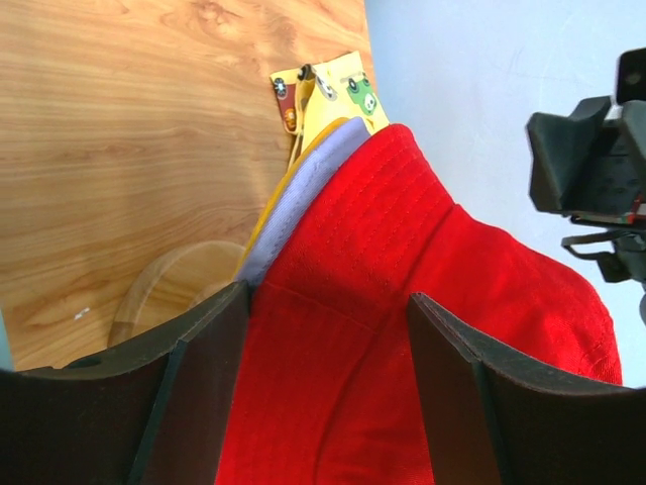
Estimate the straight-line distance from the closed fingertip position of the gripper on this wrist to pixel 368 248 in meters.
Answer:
0.03

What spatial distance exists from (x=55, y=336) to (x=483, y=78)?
64.7cm

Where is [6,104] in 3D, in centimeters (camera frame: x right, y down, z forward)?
(-16.3, -7.2, 19.7)

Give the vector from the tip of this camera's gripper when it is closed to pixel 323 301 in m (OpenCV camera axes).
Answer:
(-0.001, 0.002, -0.002)

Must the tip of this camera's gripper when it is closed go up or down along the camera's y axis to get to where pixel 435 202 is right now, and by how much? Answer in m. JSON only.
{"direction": "up", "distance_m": 0.038}

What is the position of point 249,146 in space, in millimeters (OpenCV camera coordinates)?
(-72, -91, 359)

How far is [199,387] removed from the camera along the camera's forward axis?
0.317 feet

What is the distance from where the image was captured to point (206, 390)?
0.10 meters

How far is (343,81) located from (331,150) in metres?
0.40

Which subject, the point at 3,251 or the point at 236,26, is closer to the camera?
the point at 3,251

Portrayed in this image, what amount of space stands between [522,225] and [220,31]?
0.53 meters

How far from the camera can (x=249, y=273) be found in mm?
146

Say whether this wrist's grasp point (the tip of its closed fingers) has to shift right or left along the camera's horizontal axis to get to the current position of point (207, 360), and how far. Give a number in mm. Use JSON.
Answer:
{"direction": "left", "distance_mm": 31}

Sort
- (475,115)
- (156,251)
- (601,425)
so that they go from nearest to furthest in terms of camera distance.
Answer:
1. (601,425)
2. (156,251)
3. (475,115)

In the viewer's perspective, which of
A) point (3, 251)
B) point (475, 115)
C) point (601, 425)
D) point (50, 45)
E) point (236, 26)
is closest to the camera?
point (601, 425)

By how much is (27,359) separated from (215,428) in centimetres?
14.9

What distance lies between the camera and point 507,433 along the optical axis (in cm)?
6.6

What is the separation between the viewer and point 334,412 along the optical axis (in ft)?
0.48

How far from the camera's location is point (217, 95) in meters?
0.33

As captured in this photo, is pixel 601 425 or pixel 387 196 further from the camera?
pixel 387 196

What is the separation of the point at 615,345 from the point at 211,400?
0.16m

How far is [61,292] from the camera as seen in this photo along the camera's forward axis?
0.21 meters

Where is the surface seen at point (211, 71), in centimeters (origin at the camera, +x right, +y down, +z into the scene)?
(-9.7, -14.4, 32.2)

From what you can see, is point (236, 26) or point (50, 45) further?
point (236, 26)

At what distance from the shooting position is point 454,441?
92 millimetres

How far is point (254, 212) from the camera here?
14.14 inches
